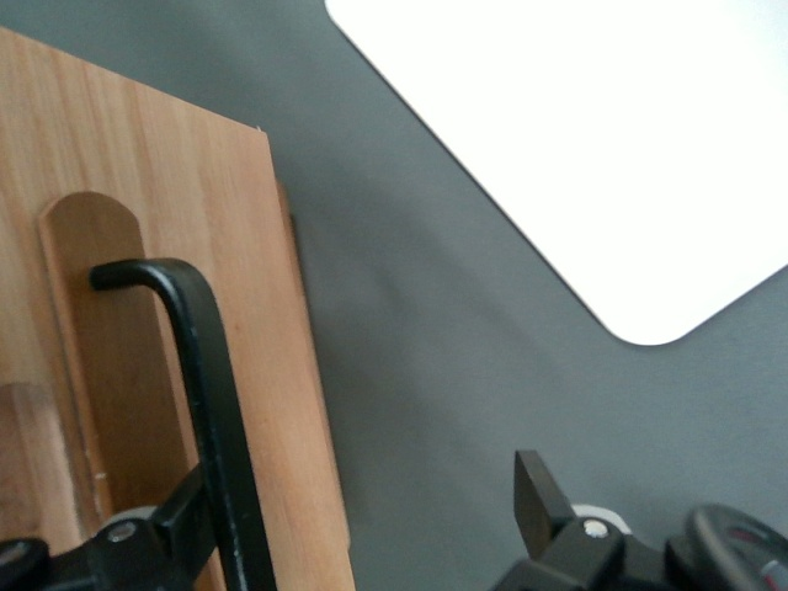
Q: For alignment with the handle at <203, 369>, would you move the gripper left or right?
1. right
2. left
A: 2
